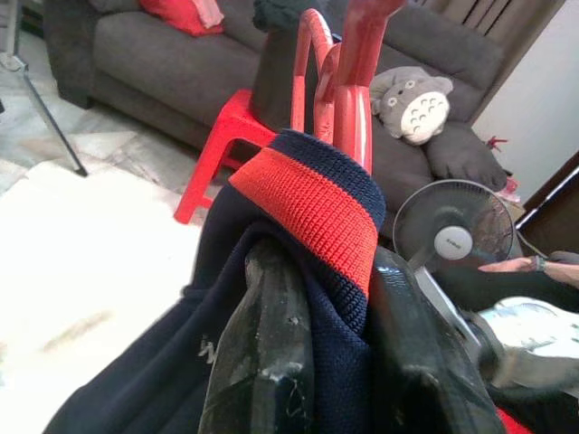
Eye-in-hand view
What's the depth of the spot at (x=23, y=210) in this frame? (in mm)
About 961 mm from the camera.
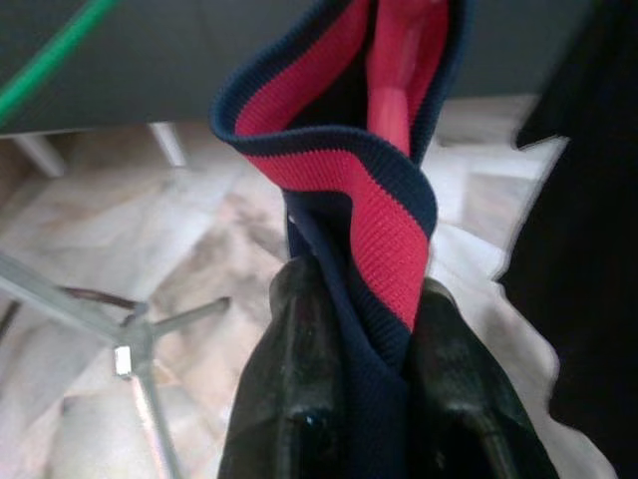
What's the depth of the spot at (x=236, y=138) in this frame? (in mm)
About 73 mm from the camera.
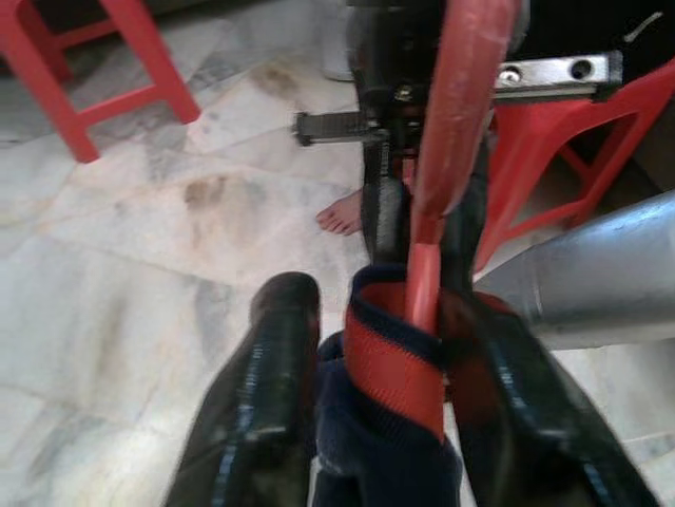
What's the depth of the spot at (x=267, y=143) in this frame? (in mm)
About 1049 mm from the camera.
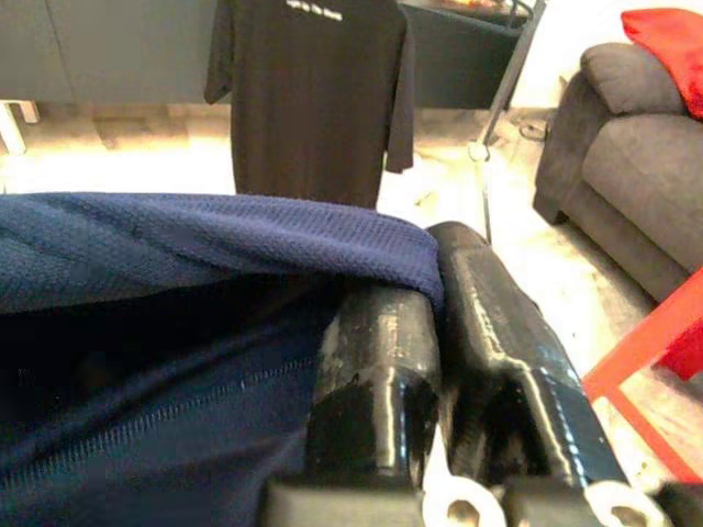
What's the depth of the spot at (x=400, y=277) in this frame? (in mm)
About 64 mm from the camera.
